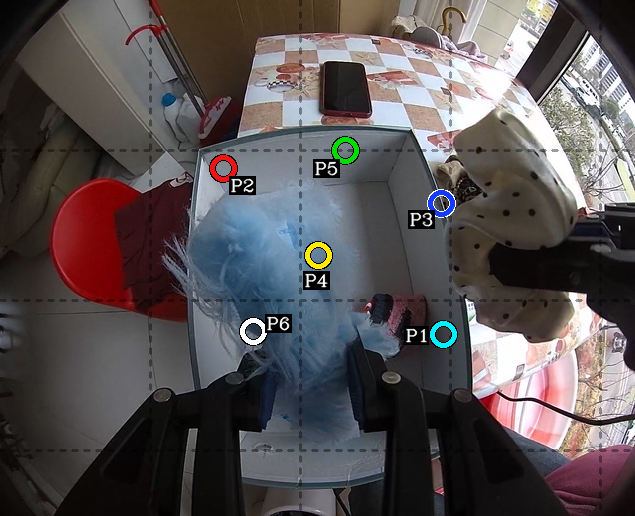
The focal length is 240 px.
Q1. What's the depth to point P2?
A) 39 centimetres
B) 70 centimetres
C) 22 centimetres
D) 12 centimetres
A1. C)

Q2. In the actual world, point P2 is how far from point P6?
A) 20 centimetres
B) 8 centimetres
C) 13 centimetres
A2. A)

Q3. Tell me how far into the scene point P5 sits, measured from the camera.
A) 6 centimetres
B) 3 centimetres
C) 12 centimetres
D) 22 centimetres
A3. D)

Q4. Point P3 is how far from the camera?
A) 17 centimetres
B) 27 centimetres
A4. A)

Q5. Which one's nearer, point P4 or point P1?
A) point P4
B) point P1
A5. A)

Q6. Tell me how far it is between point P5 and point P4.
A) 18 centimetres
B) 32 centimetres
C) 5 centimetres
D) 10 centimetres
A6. A)

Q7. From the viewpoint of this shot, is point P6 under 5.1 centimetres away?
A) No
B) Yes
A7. A)

